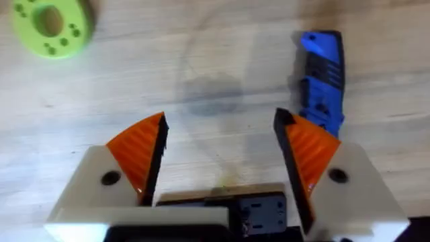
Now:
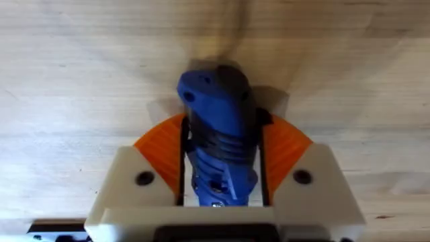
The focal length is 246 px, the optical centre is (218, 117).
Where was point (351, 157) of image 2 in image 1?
[406, 101]
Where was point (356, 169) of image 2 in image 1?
[413, 113]
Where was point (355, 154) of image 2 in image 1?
[407, 98]
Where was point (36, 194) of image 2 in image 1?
[180, 166]
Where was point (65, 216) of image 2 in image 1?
[194, 189]
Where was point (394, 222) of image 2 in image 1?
out of view
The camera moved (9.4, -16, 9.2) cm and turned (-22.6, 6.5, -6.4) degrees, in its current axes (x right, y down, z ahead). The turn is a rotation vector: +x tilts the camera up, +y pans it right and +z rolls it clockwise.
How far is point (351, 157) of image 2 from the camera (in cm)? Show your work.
Match in image 1: (406, 101)
Lens distortion: small
Without the rotation = (406, 101) rotated by (22.6, -6.5, 6.4) degrees = (385, 22)
Disparity in y = 22 − 157 = -135 px
Pixels from centre = 22 − 117 = -95 px
Depth = (focal length × move down − pixels from centre × move ahead) / disparity = (246 × (-16) − (-95) × 9.2) / (-135) = (-3936 − (-874)) / (-135) = -3062 / (-135) = 22.7 cm
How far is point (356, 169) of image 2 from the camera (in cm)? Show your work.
Match in image 1: (413, 113)
Lens distortion: small
Without the rotation = (413, 113) rotated by (22.6, -6.5, 6.4) degrees = (387, 36)
Disparity in y = 36 − 169 = -133 px
Pixels from centre = 36 − 117 = -81 px
Depth = (focal length × move down − pixels from centre × move ahead) / disparity = (246 × (-16) − (-81) × 9.2) / (-133) = (-3936 − (-745.2)) / (-133) = -3190.8 / (-133) = 24.0 cm
